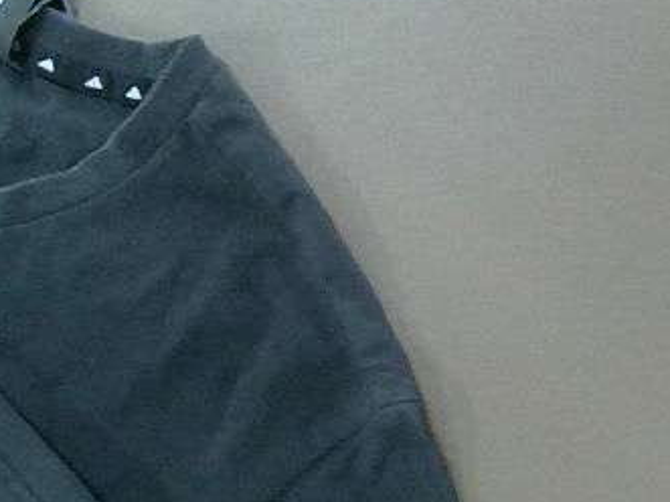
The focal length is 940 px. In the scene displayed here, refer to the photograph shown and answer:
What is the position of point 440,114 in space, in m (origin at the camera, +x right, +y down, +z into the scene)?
(0.035, -0.045, 0.311)

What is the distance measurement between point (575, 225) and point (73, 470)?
0.197 m

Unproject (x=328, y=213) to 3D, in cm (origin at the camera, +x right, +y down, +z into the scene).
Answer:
(-0.2, -1.3, 31.9)

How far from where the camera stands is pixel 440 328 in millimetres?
300

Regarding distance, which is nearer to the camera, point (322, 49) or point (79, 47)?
point (322, 49)

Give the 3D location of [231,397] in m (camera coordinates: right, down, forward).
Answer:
(-0.035, 0.050, 0.319)

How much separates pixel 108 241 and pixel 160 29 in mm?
80

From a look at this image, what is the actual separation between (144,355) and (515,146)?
5.80 inches

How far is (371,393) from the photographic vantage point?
0.990 ft

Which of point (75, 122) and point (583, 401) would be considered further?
point (75, 122)

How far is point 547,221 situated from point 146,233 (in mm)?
141

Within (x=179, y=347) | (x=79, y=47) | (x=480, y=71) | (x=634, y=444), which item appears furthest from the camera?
(x=79, y=47)

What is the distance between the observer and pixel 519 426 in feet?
0.945

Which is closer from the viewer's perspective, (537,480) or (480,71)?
(537,480)

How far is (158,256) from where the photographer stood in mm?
336

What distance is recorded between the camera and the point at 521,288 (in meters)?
0.294

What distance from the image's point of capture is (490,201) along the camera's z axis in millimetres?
301

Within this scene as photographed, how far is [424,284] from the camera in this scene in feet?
0.998

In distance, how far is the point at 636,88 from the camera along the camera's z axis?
29.2 centimetres

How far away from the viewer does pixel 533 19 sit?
305mm

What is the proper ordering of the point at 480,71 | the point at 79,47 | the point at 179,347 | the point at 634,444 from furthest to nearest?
the point at 79,47 > the point at 179,347 > the point at 480,71 > the point at 634,444

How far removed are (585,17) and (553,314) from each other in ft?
0.309

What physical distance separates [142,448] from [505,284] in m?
0.140
